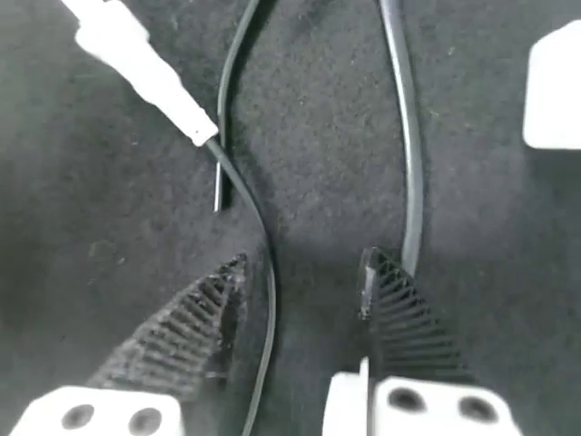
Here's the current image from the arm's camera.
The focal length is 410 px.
distance from camera to pixel (82,77)? Write numbers in words.
Thirteen centimetres
distance from camera to pixel (141,43)? Write numbers in words.
Twelve centimetres
distance from camera to pixel (443,112)? Write numbers in words.
Twelve centimetres
distance from camera to pixel (68,230)? Write numbers in words.
Fourteen centimetres
distance from camera to pixel (244,138)? Write numbers in words.
Thirteen centimetres
